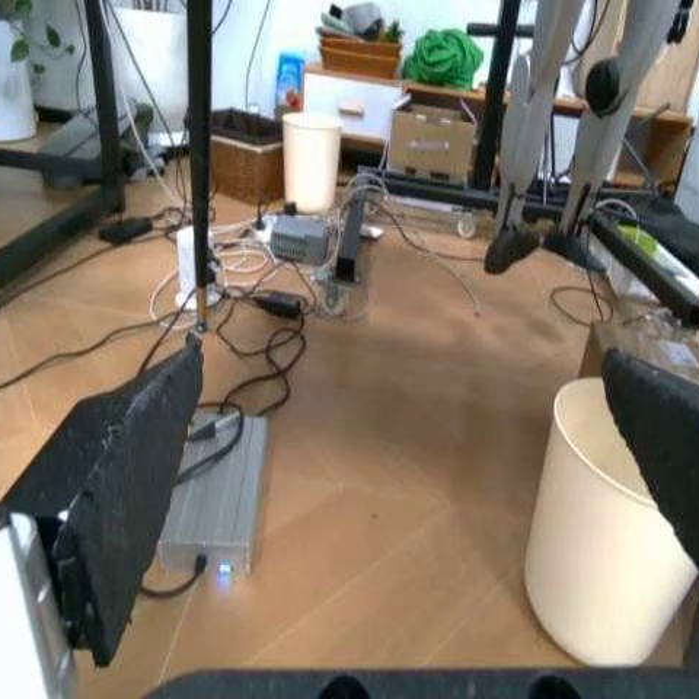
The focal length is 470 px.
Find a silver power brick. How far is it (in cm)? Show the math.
Location: (219, 497)
Edges: (204, 555), (228, 414)
Size in the image = √((228 − 204)² + (555 − 414)²) = 143 px
Real size ≈ 23.1 cm
Distance from the camera = focal length × real size ÷ size in the image = 470 × 23.1 ÷ 143 = 75.9 cm
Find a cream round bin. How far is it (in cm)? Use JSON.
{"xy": [605, 526], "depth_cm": 56.3}
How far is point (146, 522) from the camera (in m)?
0.094
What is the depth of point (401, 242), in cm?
183.4
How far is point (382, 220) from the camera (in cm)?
199.9
